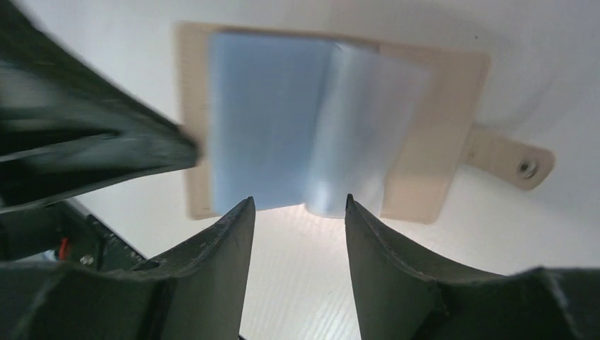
How far into the scene is the spot at (443, 98), counting from the camera?
173 millimetres
What's the range from the camera to the spot at (278, 176)?
164 millimetres
Estimate the camera's range to the spot at (68, 309).
35 millimetres
please estimate depth for the spot at (245, 54)
129 millimetres
From where this photo was taken, how far away is the spot at (489, 180)?
175 millimetres
How far back from the lens is the spot at (354, 171)?
174 millimetres
